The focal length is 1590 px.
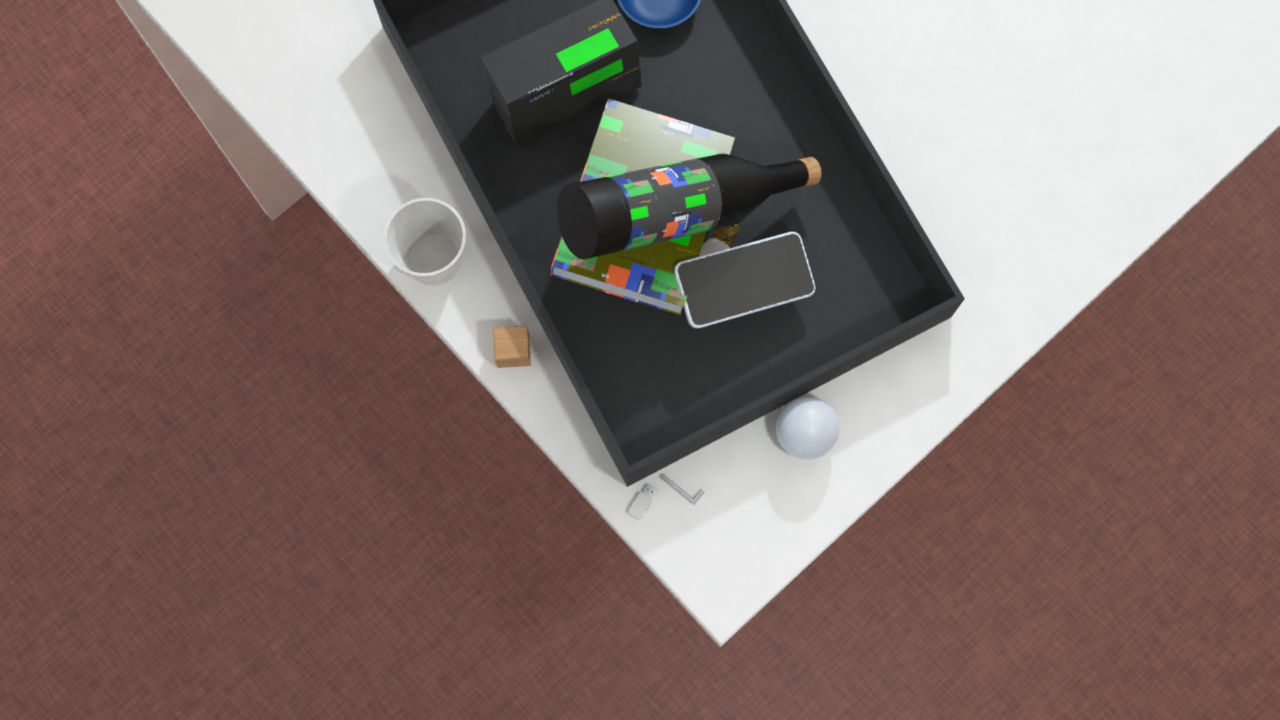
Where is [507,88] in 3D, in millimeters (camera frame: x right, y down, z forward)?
(-140, -288, 1681)

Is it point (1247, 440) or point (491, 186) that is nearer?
point (491, 186)

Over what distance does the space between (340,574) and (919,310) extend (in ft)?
4.03

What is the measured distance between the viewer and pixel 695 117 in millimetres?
1784

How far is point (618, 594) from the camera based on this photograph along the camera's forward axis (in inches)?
101.30

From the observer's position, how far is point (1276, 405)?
8.683 feet

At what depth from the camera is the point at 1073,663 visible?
254.7 cm

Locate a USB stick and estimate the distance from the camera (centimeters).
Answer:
[642, 502], 167.4 centimeters

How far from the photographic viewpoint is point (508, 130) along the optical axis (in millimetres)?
1775

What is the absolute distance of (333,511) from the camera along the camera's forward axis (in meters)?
2.60

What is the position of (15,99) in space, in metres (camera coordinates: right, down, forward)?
(-1.092, -0.456, 2.777)

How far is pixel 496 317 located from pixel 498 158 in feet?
0.60

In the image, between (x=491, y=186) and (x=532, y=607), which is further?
(x=532, y=607)

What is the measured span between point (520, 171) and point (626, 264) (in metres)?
0.20

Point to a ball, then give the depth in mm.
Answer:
[808,428], 1636 mm

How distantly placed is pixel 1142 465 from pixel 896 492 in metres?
0.41

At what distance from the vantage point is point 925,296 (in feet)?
5.69

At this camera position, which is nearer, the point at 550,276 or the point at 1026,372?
the point at 550,276

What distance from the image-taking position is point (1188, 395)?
8.696 feet
